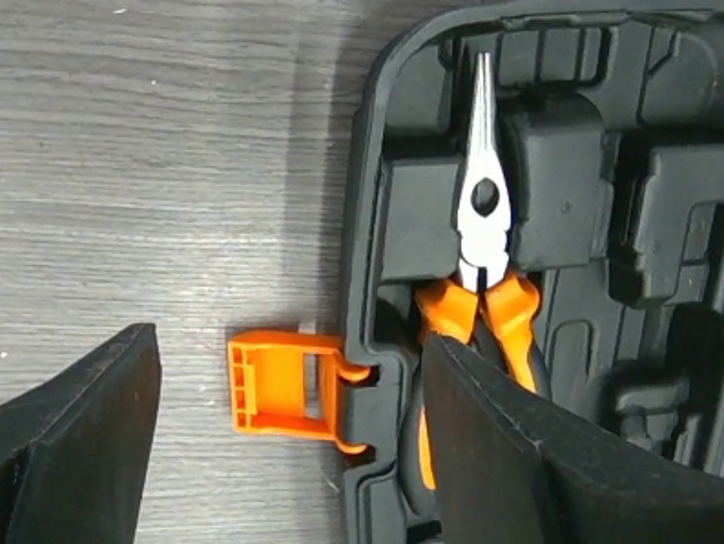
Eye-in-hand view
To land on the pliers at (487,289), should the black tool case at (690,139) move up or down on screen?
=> Down.
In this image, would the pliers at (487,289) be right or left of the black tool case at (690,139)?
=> Left.
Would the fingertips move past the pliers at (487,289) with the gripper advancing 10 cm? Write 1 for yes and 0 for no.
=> 1
